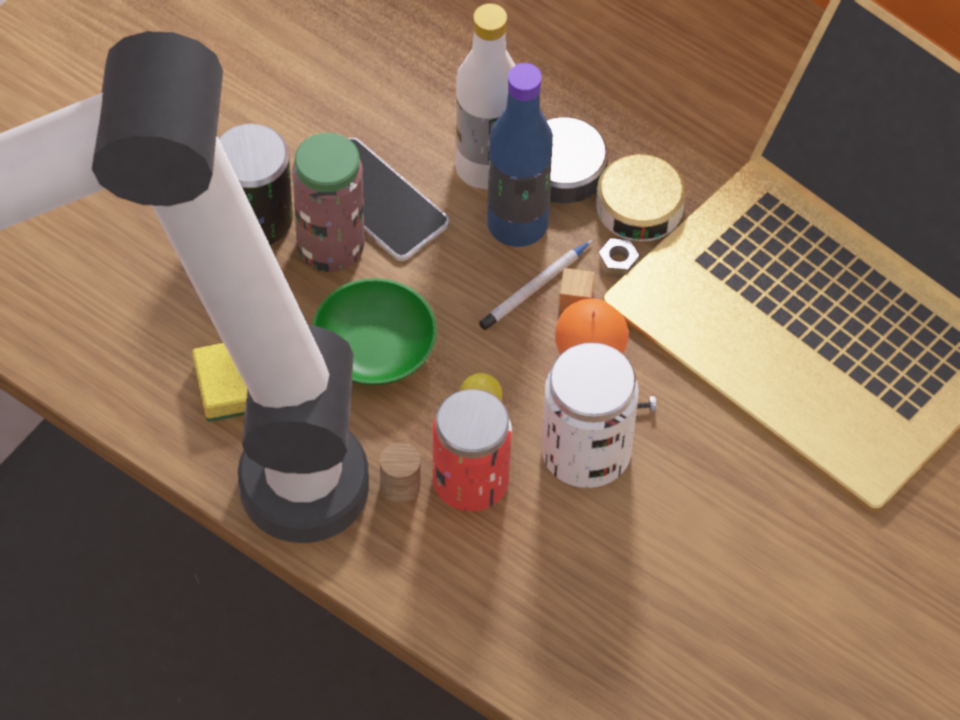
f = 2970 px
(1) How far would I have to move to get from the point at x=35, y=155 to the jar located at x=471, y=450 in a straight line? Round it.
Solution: 0.6 m.
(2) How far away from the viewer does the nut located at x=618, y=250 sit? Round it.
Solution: 2.9 m.
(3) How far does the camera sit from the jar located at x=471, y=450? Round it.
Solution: 2.6 m.
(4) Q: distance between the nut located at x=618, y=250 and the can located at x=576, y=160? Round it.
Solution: 0.1 m.
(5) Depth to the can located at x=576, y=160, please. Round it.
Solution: 2.9 m.
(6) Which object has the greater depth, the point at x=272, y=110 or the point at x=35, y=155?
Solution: The point at x=272, y=110.
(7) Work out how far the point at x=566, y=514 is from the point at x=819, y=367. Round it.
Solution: 0.3 m.
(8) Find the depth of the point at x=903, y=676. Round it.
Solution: 2.6 m.
